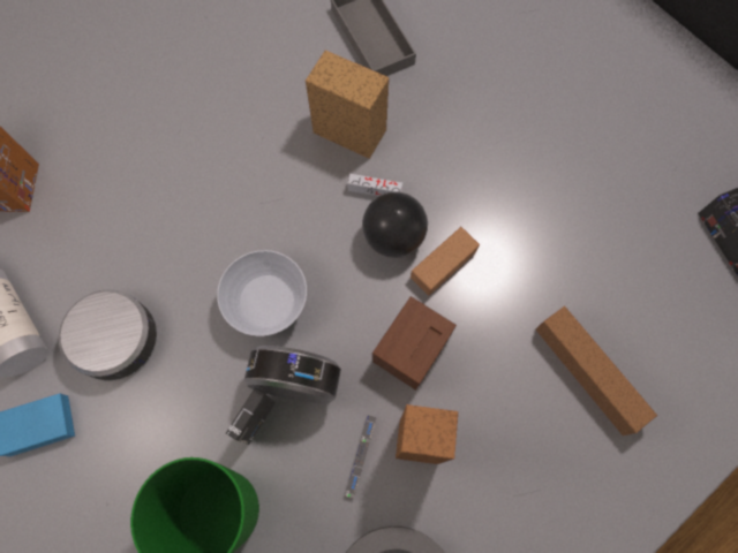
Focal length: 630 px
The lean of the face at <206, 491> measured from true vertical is 90°.
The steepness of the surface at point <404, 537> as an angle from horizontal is 0°.
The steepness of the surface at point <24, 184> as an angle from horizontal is 90°.
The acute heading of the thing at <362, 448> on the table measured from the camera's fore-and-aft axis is 16°.
